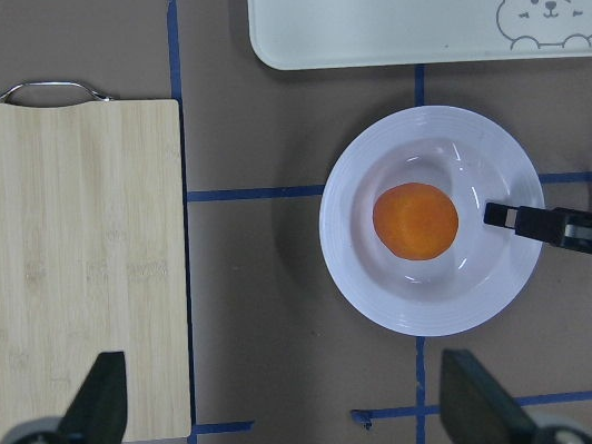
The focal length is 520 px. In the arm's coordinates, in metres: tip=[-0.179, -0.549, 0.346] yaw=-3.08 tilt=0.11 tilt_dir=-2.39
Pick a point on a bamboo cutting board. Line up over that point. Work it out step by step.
Bamboo cutting board: pixel (51, 207)
Going straight down, the gripper lands at: (223, 222)
Offset right in the image ≈ -0.163 m
Offset up in the image ≈ 0.021 m
Image right, in the arm's axes = (cos(yaw), sin(yaw)) = (cos(-3.08), sin(-3.08)) = (-0.998, -0.062)
Image up, in the arm's axes = (-sin(yaw), cos(yaw)) = (0.062, -0.998)
Move = offset right * image right + offset up * image up = -0.163 * (-0.998, -0.062) + 0.021 * (0.062, -0.998) = (0.164, -0.011) m
Goal = tip + move = (-0.179, -0.549) + (0.164, -0.011) = (-0.015, -0.560) m
Distance to move = sqrt(0.164^2 + (-0.011)^2) = 0.164 m
Lined up before the move (within 0.02 m)? 0.164 >= 0.02, so no
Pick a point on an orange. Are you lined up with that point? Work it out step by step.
Orange: pixel (415, 216)
Going straight down, the gripper lands at: (223, 222)
Offset right in the image ≈ 0.175 m
Offset up in the image ≈ 0.007 m
Image right, in the arm's axes = (cos(yaw), sin(yaw)) = (cos(-3.08), sin(-3.08)) = (-0.998, -0.062)
Image up, in the arm's axes = (-sin(yaw), cos(yaw)) = (0.062, -0.998)
Move = offset right * image right + offset up * image up = 0.175 * (-0.998, -0.062) + 0.007 * (0.062, -0.998) = (-0.174, -0.018) m
Goal = tip + move = (-0.179, -0.549) + (-0.174, -0.018) = (-0.353, -0.567) m
Distance to move = sqrt((-0.174)^2 + (-0.018)^2) = 0.175 m
Lined up (within 0.02 m)? 0.175 >= 0.02, so no
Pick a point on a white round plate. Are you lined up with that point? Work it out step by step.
White round plate: pixel (450, 148)
Going straight down, the gripper lands at: (223, 222)
Offset right in the image ≈ 0.222 m
Offset up in the image ≈ 0.069 m
Image right, in the arm's axes = (cos(yaw), sin(yaw)) = (cos(-3.08), sin(-3.08)) = (-0.998, -0.062)
Image up, in the arm's axes = (-sin(yaw), cos(yaw)) = (0.062, -0.998)
Move = offset right * image right + offset up * image up = 0.222 * (-0.998, -0.062) + 0.069 * (0.062, -0.998) = (-0.217, -0.083) m
Goal = tip + move = (-0.179, -0.549) + (-0.217, -0.083) = (-0.396, -0.632) m
Distance to move = sqrt((-0.217)^2 + (-0.083)^2) = 0.232 m
Lined up (within 0.02 m)? 0.232 >= 0.02, so no
